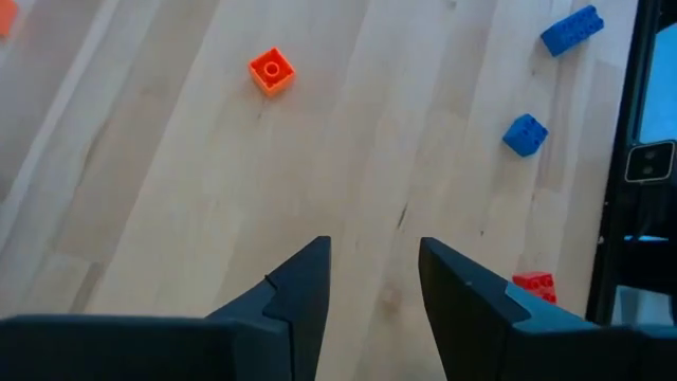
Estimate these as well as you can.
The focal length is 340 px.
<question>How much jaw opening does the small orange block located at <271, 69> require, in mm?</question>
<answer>36 millimetres</answer>
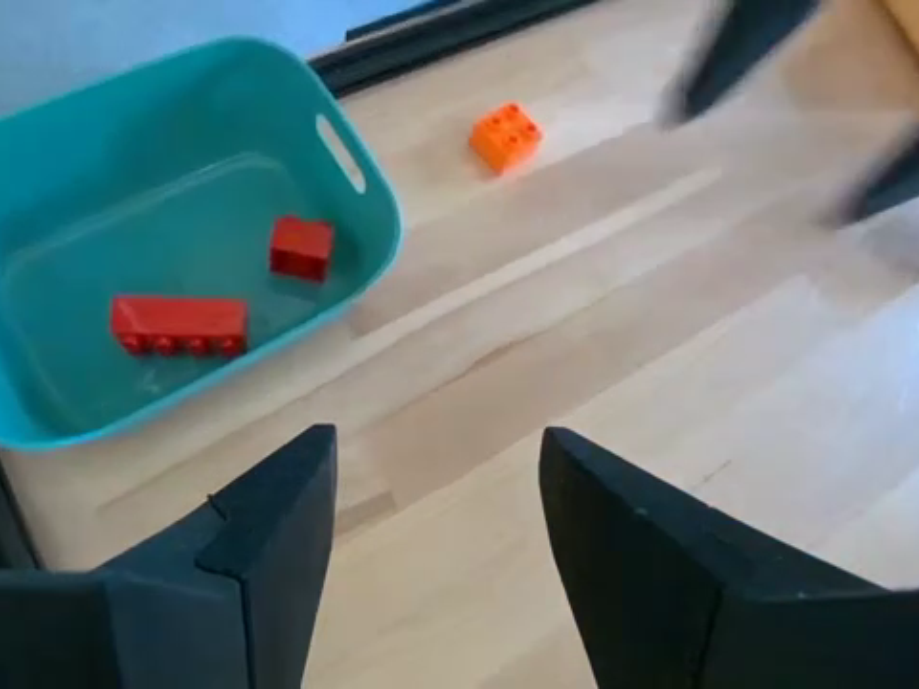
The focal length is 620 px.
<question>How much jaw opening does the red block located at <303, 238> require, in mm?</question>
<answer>31 millimetres</answer>
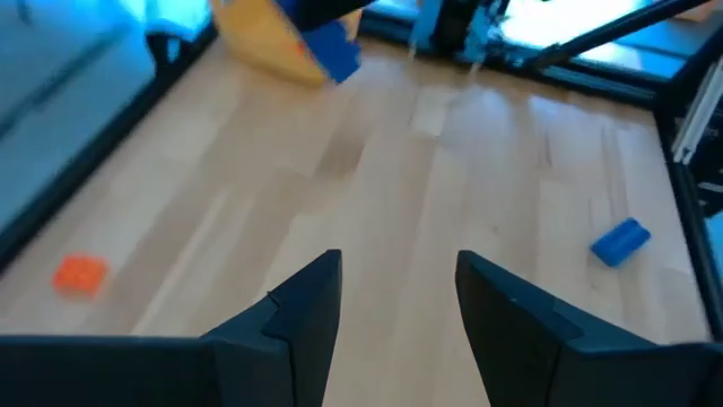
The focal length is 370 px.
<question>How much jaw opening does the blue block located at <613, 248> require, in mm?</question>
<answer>31 millimetres</answer>
